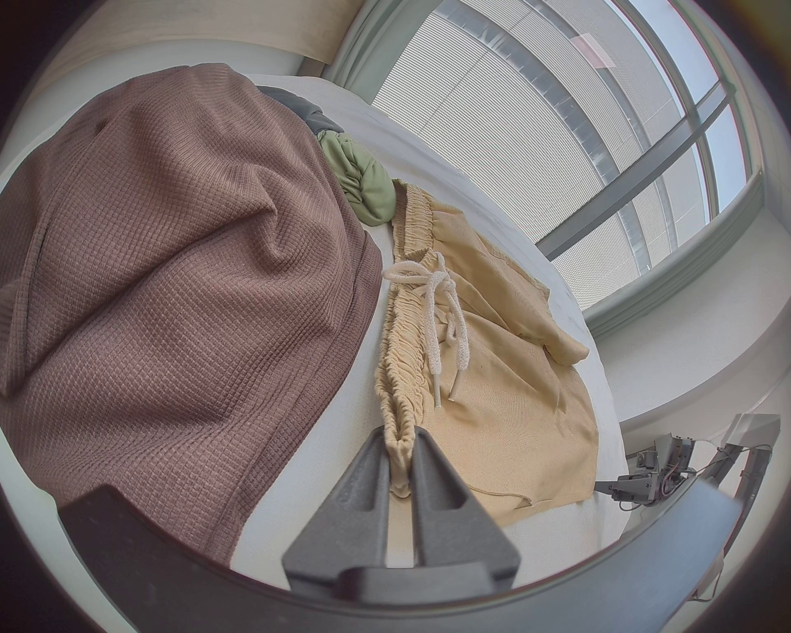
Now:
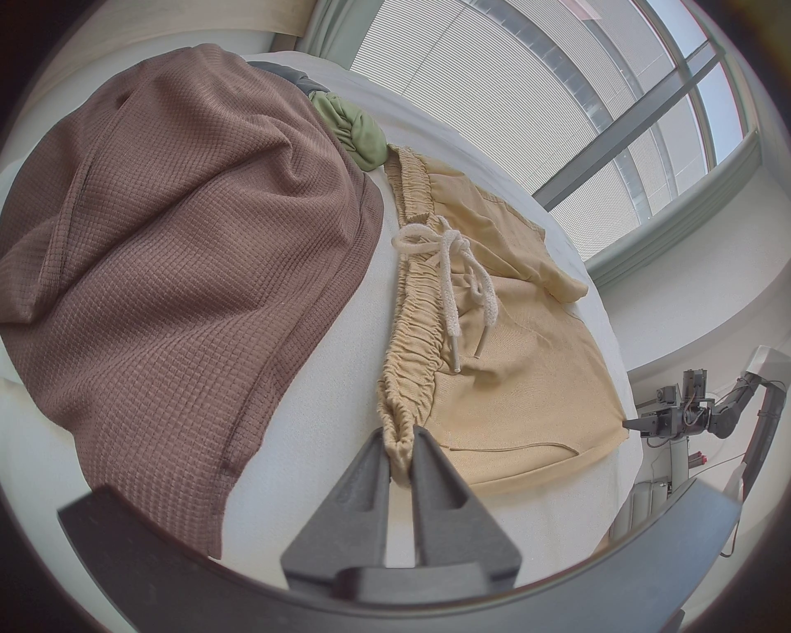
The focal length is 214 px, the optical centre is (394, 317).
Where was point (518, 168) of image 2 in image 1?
[524, 216]
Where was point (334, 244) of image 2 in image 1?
[317, 334]
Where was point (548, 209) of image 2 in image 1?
[550, 258]
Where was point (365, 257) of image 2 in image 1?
[352, 347]
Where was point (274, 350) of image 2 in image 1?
[238, 480]
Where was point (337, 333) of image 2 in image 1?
[311, 442]
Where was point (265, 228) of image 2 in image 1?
[232, 325]
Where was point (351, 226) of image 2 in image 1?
[340, 308]
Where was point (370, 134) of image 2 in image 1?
[381, 187]
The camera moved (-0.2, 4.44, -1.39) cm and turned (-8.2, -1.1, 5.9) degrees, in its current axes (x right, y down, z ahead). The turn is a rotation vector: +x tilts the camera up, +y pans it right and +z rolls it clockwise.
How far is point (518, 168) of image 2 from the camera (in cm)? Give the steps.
Match in image 1: (524, 216)
Lens distortion: too large to triangulate
Estimated depth ≈ 104.3 cm
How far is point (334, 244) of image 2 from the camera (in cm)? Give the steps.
Match in image 1: (317, 334)
Lens distortion: small
With the camera's turn undone = (317, 334) rotated by (8.2, 1.1, -5.9) degrees = (322, 311)
Disparity in y = 311 - 244 = 67 px
Pixels from centre = 311 - 317 = -6 px
Depth = (focal length * move down - pixels from centre * move ahead) / disparity = (214 * 4.44 - (-6) * (-1.39)) / 67 = (950.16 - 8.34) / 67 = 941.82 / 67 = 14.1 cm
